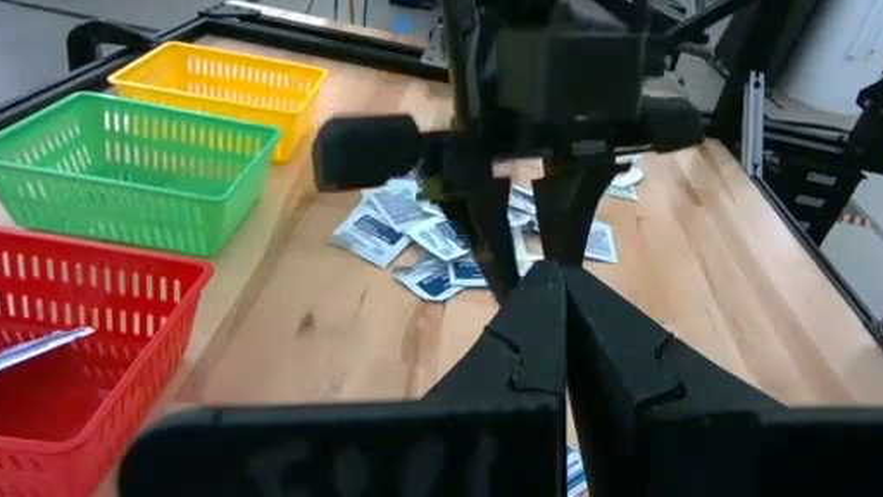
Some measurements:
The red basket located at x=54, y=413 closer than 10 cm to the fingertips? No.
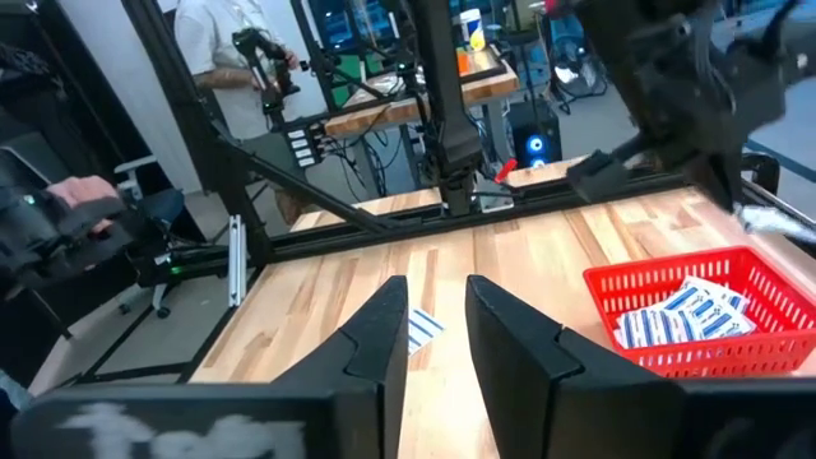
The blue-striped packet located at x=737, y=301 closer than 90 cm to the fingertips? Yes.
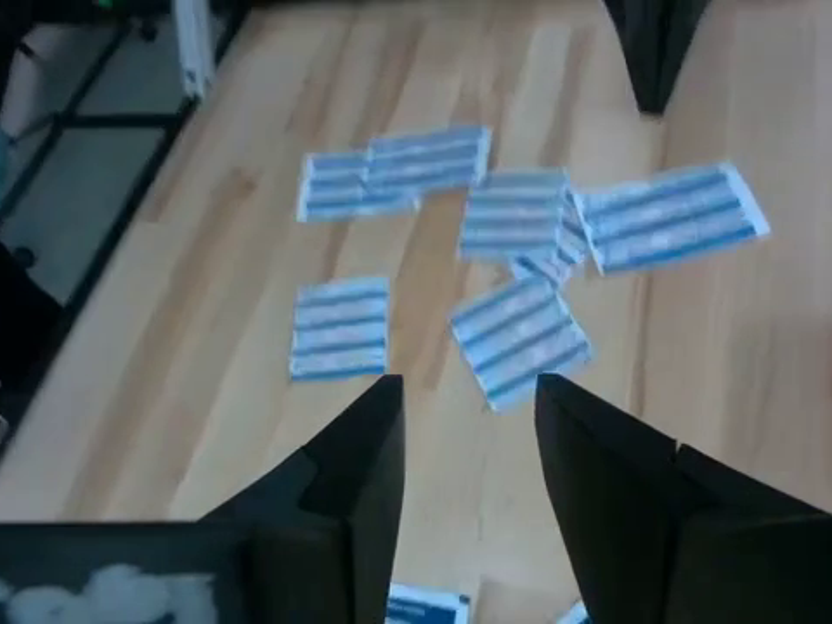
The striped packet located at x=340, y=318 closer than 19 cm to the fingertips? No.
